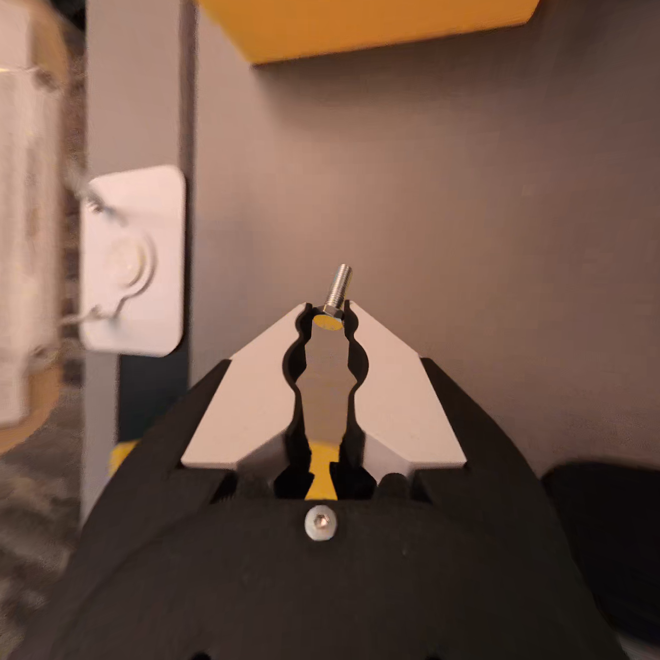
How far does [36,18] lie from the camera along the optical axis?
7.79 inches

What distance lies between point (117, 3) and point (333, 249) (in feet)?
1.434

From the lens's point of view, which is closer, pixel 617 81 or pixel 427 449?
pixel 427 449

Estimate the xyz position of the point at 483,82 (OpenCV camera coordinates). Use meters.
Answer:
(0.133, -0.214, 0.239)

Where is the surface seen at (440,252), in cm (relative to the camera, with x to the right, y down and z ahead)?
(10.1, -7.1, 25.3)

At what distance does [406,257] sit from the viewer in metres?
0.262

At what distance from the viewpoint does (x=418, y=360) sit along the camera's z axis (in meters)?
0.094

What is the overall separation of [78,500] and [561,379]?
84.45 inches

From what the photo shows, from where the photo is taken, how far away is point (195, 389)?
83mm

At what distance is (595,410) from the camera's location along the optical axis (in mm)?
223

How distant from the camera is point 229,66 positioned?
309mm

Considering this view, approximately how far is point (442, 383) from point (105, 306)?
43.1 centimetres

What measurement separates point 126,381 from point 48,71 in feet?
1.016

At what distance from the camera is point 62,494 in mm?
1504

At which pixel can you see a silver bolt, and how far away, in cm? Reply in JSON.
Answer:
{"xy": [333, 296], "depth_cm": 14.6}

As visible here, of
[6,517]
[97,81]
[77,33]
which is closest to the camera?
[97,81]

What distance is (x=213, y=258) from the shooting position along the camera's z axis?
0.323 m

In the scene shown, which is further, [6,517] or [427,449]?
[6,517]
